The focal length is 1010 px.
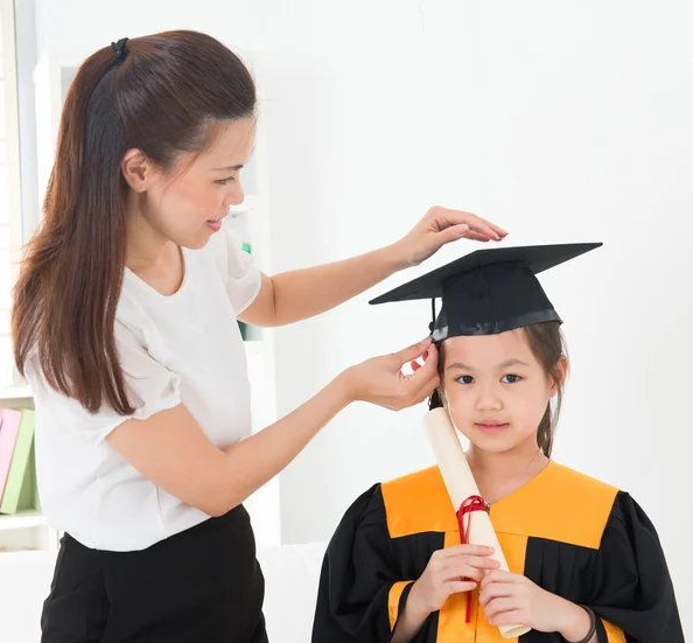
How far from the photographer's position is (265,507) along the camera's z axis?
132 inches

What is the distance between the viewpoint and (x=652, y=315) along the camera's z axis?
5.33 ft

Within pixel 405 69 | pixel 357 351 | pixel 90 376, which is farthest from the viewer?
pixel 357 351

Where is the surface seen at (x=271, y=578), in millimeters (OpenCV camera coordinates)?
(-159, 543, 2140)

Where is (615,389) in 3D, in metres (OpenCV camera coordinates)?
(0.46, 0.12, 1.74)

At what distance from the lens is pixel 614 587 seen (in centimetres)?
132

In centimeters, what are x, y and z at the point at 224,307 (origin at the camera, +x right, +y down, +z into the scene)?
(-18, -2, 152)

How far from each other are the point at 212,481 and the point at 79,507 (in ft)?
0.62

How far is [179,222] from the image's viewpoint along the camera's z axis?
1.36m

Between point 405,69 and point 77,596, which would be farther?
point 405,69

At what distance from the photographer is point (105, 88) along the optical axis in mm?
1324

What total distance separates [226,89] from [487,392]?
0.53 metres

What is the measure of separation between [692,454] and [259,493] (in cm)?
209

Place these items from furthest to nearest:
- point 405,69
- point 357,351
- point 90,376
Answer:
1. point 357,351
2. point 405,69
3. point 90,376

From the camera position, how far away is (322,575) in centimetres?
152

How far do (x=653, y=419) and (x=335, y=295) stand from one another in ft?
1.92

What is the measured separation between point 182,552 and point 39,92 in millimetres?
2306

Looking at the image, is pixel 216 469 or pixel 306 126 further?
pixel 306 126

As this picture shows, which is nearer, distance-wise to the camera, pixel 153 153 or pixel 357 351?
pixel 153 153

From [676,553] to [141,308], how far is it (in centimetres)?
92

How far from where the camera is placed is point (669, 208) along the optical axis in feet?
5.09

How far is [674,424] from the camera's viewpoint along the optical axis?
5.17 ft

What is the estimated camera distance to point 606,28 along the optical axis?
1.67 metres
